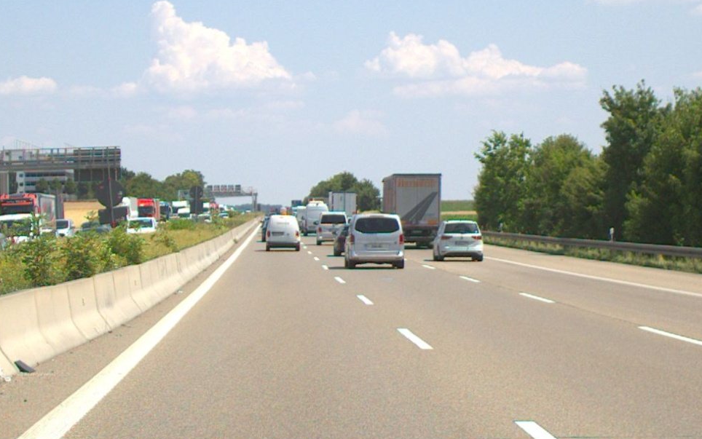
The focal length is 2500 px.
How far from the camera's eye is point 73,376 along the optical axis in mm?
25009

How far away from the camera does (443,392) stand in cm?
2305

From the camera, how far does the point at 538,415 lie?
2017 cm

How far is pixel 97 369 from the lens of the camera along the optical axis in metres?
26.4

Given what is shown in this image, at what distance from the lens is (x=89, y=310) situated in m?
31.8

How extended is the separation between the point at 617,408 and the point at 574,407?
1.49 feet

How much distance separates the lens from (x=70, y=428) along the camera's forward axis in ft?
61.1

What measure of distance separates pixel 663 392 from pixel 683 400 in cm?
131

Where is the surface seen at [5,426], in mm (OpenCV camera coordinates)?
(-2575, 1535, 18530)

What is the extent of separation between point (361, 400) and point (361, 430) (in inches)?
127

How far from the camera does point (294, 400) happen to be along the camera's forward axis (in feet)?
71.5

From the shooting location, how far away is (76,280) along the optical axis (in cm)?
3153

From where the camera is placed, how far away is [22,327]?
83.5 feet

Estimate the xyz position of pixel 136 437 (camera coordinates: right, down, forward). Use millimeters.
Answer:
(-1548, 1570, 17978)

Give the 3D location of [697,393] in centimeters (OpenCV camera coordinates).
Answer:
(319, 159, 2305)
